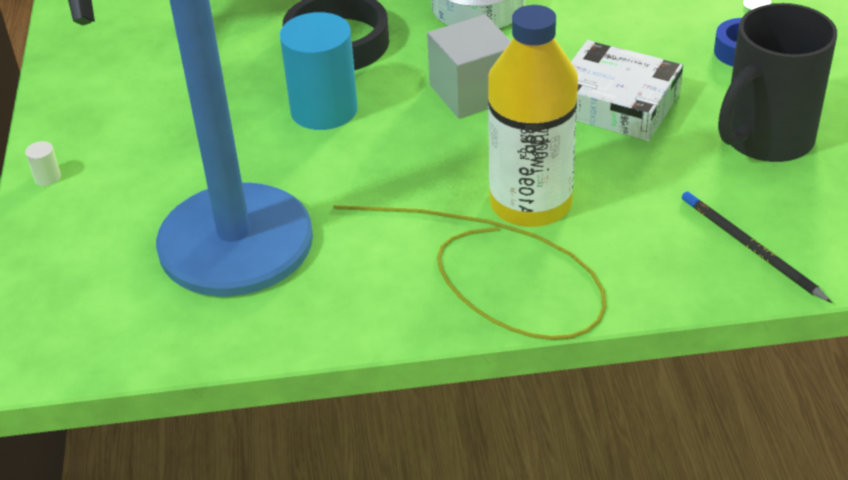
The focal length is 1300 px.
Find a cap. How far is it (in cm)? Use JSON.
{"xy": [43, 163], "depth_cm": 101.1}
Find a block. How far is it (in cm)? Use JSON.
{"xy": [464, 63], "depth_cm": 103.2}
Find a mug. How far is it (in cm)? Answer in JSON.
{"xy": [778, 82], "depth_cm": 96.1}
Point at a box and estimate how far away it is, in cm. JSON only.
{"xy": [624, 89], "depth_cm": 103.9}
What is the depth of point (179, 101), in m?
1.10
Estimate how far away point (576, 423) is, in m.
2.03
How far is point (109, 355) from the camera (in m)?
0.89
